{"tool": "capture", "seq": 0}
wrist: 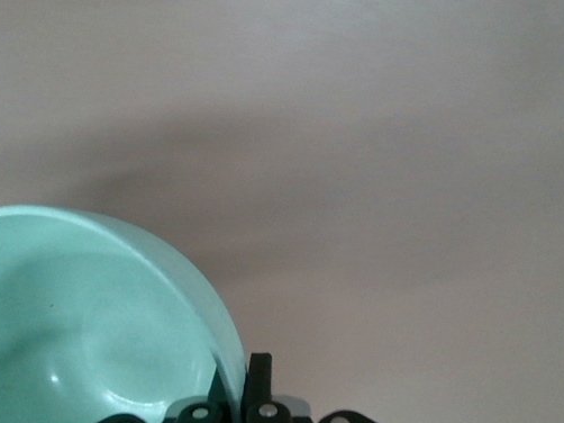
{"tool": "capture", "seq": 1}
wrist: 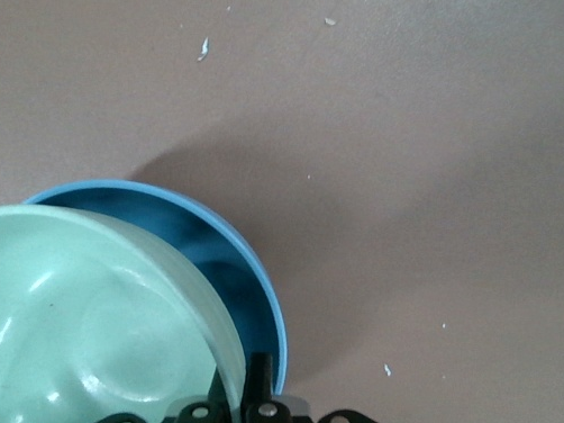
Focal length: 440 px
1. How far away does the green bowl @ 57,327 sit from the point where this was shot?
roughly 18.5 cm
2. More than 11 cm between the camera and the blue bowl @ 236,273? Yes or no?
yes
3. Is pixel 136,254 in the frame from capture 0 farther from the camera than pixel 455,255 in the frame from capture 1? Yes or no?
no
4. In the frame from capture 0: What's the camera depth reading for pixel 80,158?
roughly 30.8 cm
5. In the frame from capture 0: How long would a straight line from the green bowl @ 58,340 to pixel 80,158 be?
roughly 15.5 cm
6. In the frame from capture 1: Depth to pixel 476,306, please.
roughly 21.5 cm
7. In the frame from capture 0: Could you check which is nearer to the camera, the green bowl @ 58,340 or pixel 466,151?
the green bowl @ 58,340
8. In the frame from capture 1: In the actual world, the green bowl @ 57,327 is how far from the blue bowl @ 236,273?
roughly 8.1 cm
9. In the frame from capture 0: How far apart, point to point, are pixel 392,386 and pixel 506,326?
roughly 10.9 cm
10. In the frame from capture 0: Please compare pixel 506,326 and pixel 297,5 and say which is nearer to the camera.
pixel 297,5
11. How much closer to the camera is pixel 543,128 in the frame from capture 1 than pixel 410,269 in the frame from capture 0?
14.8 cm
